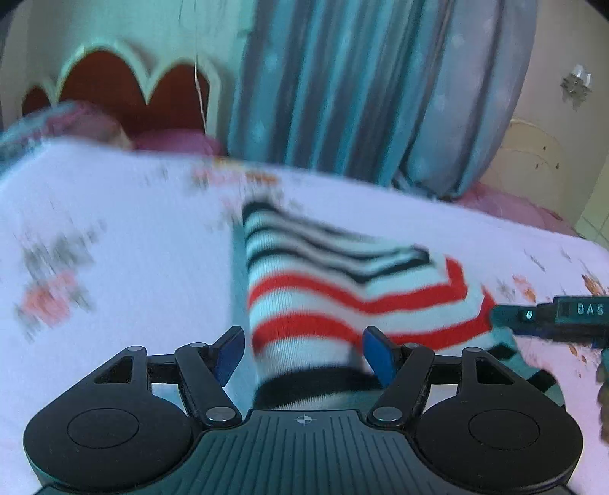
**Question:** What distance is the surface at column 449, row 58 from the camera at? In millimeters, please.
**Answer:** The surface at column 449, row 58 sits about 985 mm away.

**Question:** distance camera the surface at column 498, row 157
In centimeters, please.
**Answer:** It's about 141.7 cm away.

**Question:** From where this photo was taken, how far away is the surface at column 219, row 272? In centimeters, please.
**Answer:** Estimated at 21.4 cm.

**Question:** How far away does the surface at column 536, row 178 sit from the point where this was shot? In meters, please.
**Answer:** That's 1.511 m.

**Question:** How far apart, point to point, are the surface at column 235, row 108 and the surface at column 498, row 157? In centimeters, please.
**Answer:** It comes to 157.5 cm.

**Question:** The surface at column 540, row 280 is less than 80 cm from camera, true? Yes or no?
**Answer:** Yes

